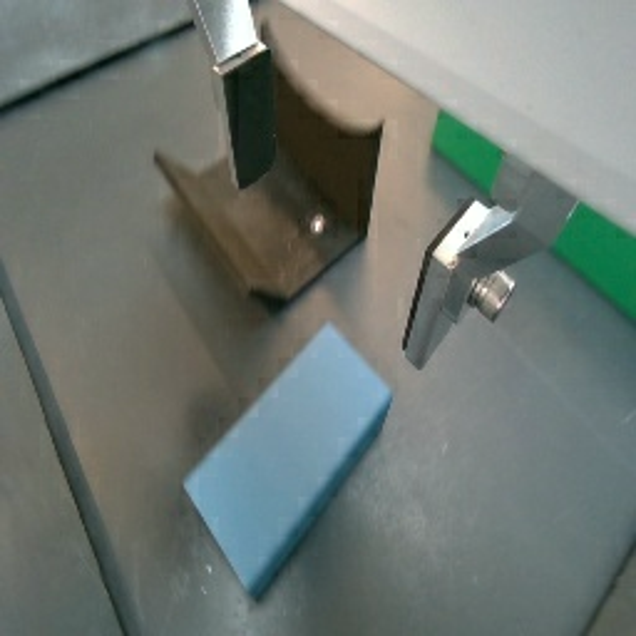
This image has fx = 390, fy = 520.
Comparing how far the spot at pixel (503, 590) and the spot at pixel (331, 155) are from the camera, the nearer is the spot at pixel (503, 590).
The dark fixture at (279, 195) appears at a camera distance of 301 mm.
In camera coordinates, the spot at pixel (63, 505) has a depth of 195 mm.
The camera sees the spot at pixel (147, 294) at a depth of 268 mm.
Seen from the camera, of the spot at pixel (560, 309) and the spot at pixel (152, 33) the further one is the spot at pixel (152, 33).
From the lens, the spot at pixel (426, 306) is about 123 mm away.
